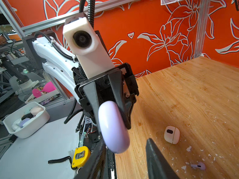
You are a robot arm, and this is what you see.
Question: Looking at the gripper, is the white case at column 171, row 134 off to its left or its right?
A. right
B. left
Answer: A

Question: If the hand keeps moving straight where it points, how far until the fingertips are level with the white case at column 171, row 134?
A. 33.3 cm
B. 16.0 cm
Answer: B

